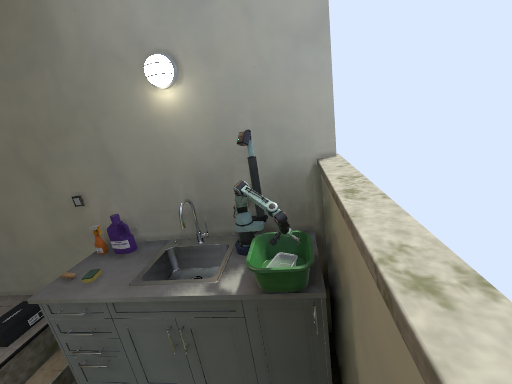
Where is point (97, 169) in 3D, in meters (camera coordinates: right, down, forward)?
(-1.153, -0.164, 1.759)

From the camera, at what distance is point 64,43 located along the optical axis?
1.517m

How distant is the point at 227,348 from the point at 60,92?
76.23 inches

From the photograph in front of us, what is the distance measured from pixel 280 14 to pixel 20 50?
1.681 meters

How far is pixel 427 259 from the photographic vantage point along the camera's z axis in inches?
17.61

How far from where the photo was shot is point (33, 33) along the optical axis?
1.524 meters

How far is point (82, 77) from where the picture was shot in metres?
1.567

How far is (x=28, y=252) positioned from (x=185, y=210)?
155.5cm

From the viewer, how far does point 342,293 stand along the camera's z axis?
1107 millimetres

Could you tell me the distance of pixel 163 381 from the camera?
150.0 cm

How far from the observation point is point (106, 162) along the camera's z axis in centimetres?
173.2

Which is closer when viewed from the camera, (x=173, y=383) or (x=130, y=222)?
(x=173, y=383)

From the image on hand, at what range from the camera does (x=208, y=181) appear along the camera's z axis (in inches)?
65.66

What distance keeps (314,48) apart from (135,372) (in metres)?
2.196

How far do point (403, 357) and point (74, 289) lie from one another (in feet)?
5.446

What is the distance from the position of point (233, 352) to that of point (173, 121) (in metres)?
1.429

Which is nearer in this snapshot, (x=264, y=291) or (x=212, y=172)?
(x=264, y=291)

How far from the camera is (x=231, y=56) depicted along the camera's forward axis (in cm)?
140.8

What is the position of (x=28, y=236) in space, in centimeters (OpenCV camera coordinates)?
(-192.6, 37.7, 204.8)

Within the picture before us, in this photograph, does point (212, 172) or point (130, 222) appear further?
point (130, 222)

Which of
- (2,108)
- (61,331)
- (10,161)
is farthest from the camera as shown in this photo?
(10,161)

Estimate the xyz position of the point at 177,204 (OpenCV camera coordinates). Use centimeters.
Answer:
(-57.0, 9.1, 175.6)

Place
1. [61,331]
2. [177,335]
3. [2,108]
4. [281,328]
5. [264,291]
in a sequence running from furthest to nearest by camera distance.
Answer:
1. [2,108]
2. [61,331]
3. [177,335]
4. [281,328]
5. [264,291]
